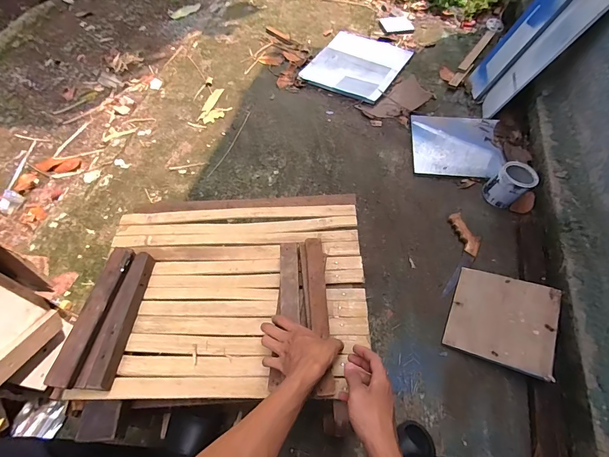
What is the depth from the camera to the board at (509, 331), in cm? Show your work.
Edge pixels: (450, 308), (556, 336)
Physical size across the view ≈ 30.0 cm
Size in pixels = √((556 - 450)² + (336 - 308)²) = 110 px
Focal length ≈ 340 px
Distance from the camera = focal length · physical size / size in pixels = 340 · 30.0 / 110 = 92.7 cm
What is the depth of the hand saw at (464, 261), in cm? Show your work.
Edge pixels: (456, 212), (450, 294)
Physical size across the view ≈ 25.8 cm
Size in pixels = √((456 - 450)² + (294 - 212)²) = 82 px
Distance from the camera = focal length · physical size / size in pixels = 340 · 25.8 / 82 = 107.0 cm
